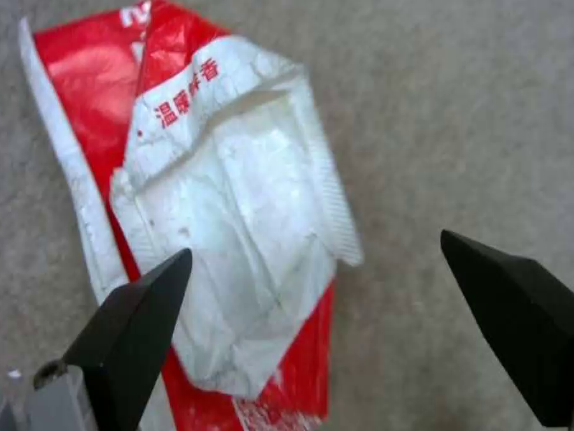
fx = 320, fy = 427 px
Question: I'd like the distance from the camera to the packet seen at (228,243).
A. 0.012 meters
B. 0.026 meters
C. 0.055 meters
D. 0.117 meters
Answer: D.

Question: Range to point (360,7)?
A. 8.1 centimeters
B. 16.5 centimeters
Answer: B.

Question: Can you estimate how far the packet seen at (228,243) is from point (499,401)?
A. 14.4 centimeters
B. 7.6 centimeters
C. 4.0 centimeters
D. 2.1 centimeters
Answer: A.

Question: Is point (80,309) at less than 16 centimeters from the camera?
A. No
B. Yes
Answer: B.

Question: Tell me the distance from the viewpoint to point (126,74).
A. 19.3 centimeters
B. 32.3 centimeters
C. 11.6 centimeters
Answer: C.

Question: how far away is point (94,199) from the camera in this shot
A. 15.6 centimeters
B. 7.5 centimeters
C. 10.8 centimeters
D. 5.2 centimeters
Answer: C.

